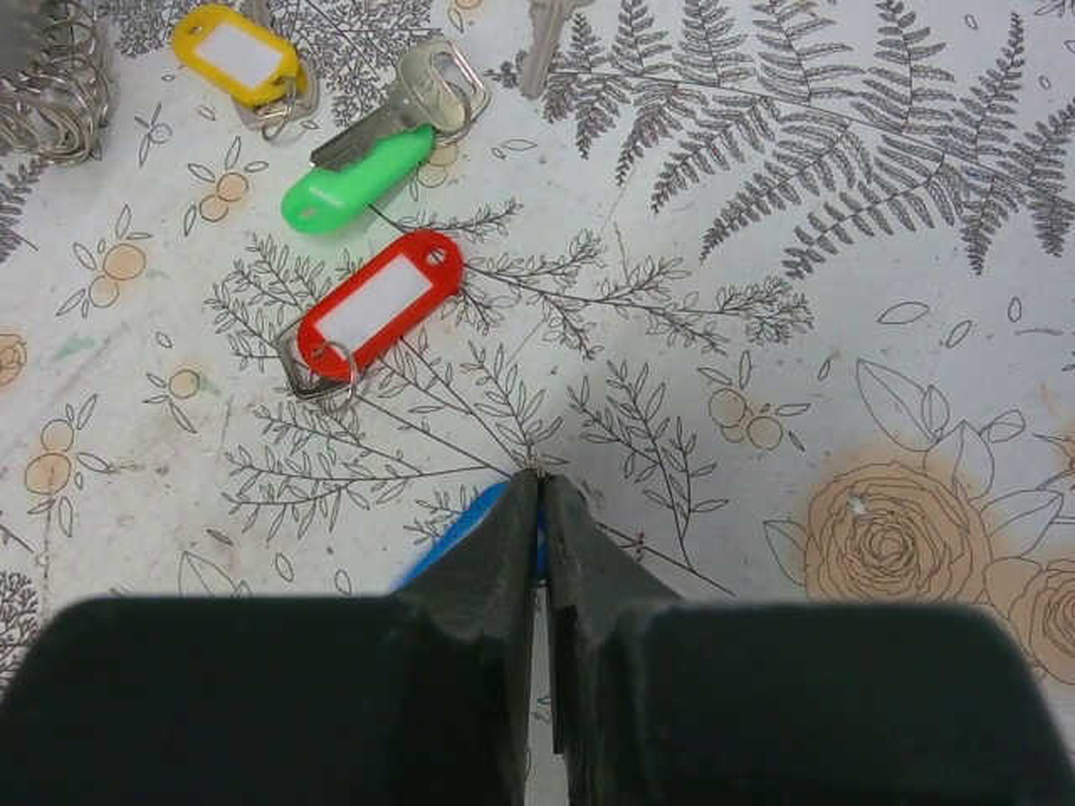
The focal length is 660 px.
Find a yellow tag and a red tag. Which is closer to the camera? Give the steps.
Yellow tag: pixel (237, 54), depth ~ 19.0 cm
Red tag: pixel (400, 286), depth ~ 16.9 cm
Comparison: 16.9 < 19.0
Closer: red tag
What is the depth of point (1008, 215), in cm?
16.3
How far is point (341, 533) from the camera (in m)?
0.159
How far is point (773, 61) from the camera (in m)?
0.179
